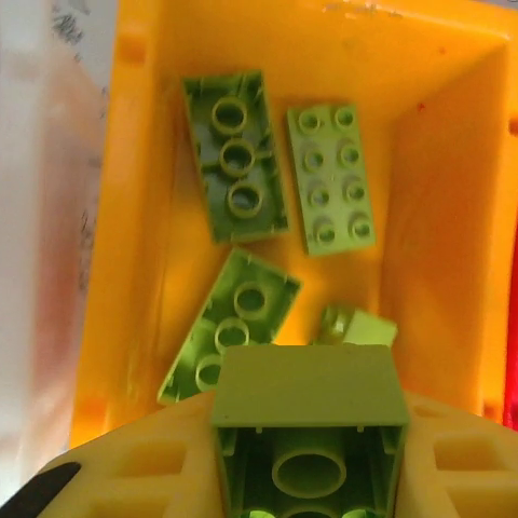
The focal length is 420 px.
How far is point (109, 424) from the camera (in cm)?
10.3
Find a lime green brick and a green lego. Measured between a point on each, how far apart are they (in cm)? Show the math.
Lime green brick: at (323, 130), depth ~ 17.9 cm
Green lego: at (232, 135), depth ~ 15.9 cm
Gap in the image plane ~ 3.6 cm
Depth gap = 17.9 - 15.9 = 2.0 cm
Straight-line distance = sqrt(gap in the image plane**2 + depth gap**2) = sqrt(3.6**2 + 2.0**2) = 4.1 cm
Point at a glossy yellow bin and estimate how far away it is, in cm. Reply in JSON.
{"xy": [436, 75], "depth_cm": 14.9}
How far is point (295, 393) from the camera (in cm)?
7.0
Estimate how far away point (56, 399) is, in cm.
10.6
